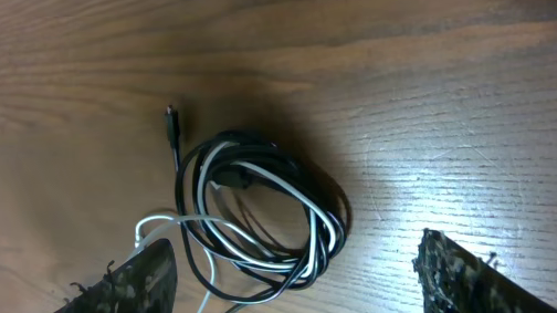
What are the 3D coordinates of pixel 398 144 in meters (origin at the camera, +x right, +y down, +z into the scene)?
(0.064, -0.006, 0.188)

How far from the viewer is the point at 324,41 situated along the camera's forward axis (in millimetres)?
191

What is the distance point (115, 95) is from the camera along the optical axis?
1.004ft

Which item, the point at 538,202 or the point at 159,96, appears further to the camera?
the point at 159,96

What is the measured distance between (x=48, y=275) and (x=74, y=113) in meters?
0.312

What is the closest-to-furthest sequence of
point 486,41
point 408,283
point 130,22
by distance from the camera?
point 486,41 → point 408,283 → point 130,22

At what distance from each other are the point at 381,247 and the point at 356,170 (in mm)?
50

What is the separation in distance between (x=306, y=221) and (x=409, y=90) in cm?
11.0

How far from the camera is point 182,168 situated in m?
0.276

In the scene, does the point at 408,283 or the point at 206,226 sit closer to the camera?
the point at 408,283

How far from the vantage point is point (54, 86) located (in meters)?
0.354

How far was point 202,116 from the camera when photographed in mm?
259

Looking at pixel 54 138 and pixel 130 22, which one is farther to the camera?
pixel 54 138

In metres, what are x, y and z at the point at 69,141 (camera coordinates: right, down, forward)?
(-0.216, -0.016, 0.374)

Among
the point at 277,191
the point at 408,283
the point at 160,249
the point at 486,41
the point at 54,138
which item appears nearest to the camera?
the point at 160,249

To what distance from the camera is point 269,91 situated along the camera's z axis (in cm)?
22.1

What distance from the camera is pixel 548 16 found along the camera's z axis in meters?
0.137

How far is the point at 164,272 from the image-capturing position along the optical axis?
3.85 inches

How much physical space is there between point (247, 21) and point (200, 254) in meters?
0.201

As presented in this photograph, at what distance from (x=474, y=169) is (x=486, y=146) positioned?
0.013m

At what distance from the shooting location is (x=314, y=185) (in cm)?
22.1

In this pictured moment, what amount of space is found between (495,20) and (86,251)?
464mm

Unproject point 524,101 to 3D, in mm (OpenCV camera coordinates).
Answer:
(107, -24, 151)
